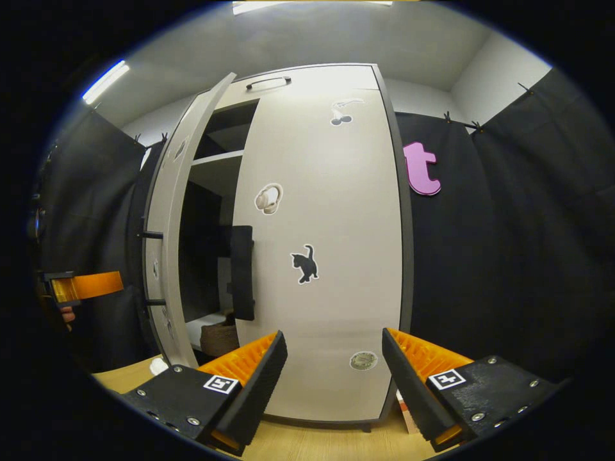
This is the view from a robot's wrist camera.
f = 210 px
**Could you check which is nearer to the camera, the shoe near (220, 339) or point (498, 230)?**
shoe near (220, 339)

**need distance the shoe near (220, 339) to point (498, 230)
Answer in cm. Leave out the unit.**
98.9

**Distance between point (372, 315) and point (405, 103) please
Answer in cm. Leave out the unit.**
176.3

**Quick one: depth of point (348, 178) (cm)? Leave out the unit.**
28.6

